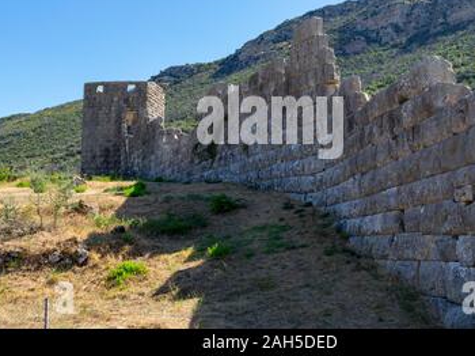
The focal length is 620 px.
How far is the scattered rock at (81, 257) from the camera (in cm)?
1075.8
